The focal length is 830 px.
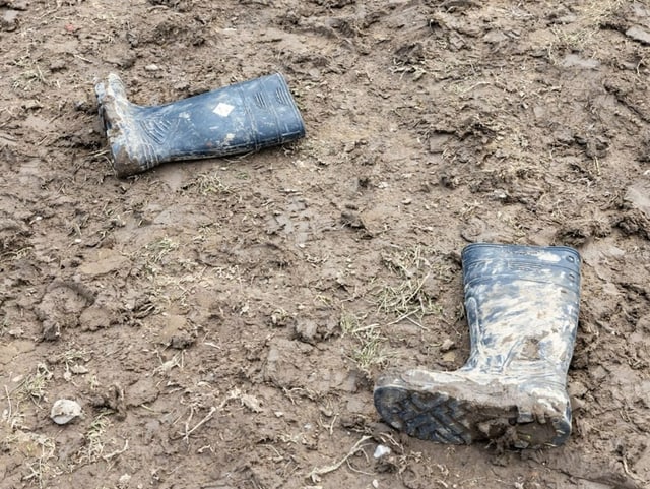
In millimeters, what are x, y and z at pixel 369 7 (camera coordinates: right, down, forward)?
(193, -1032, 3604)

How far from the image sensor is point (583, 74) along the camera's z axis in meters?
3.19

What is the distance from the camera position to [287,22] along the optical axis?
3584 mm

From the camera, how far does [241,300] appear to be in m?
2.43

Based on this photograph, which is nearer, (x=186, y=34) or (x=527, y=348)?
(x=527, y=348)

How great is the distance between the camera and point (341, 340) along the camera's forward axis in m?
2.33

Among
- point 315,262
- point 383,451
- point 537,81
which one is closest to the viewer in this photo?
point 383,451

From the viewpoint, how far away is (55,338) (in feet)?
7.79

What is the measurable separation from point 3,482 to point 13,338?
19.5 inches

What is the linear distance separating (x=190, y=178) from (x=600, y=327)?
1453mm

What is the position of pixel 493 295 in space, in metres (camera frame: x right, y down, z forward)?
(0.46, 0.14, 2.26)

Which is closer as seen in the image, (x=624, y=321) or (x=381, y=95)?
(x=624, y=321)

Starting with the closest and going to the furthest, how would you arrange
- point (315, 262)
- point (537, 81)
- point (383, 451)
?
point (383, 451) < point (315, 262) < point (537, 81)

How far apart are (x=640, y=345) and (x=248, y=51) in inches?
78.2

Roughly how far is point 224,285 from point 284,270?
189 millimetres

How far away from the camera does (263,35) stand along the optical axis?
11.6 feet

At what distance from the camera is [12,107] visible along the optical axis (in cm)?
321

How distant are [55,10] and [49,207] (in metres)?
1.30

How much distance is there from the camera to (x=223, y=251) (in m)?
2.62

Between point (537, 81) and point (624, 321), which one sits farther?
point (537, 81)

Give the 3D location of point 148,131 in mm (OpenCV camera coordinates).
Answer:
(-627, -401, 2941)

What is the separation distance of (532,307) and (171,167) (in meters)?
1.40

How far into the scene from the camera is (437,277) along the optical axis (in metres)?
2.50
